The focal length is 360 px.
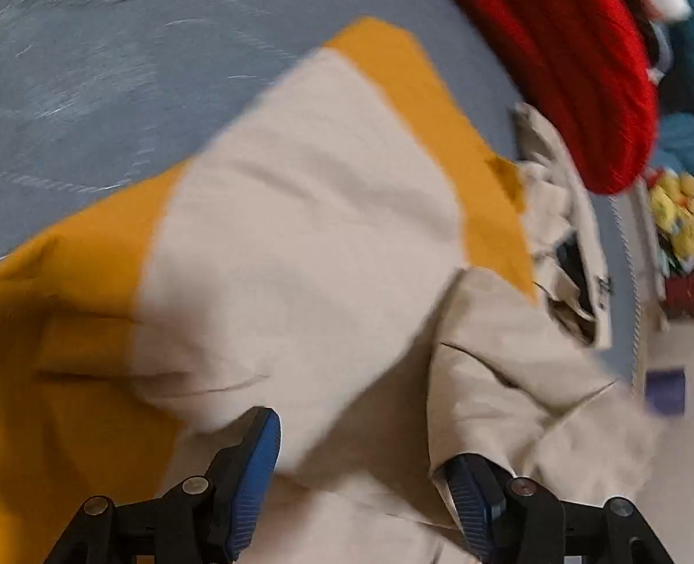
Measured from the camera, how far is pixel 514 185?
0.307 m

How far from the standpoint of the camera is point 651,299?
3.537ft

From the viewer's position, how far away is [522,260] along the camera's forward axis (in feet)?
0.905

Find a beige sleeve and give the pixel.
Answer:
(503, 391)

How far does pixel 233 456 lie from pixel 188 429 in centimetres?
3.9

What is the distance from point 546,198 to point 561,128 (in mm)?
348

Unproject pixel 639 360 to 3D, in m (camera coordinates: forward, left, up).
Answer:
(0.967, -1.094, -0.260)

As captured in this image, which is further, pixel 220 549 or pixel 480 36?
pixel 480 36

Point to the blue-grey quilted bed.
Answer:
[68,73]

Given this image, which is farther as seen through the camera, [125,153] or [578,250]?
[578,250]

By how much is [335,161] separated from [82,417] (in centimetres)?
15.4

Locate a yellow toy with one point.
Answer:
(669,216)

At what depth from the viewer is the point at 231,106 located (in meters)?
0.165

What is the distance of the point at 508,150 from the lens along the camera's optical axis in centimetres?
39.3

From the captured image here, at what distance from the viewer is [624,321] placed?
837 millimetres

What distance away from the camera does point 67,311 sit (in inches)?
3.77

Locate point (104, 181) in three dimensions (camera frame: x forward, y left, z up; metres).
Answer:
(0.120, 0.102, 0.045)

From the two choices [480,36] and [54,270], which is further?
[480,36]

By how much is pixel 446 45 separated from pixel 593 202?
0.609 metres

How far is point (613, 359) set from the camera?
2.206 ft
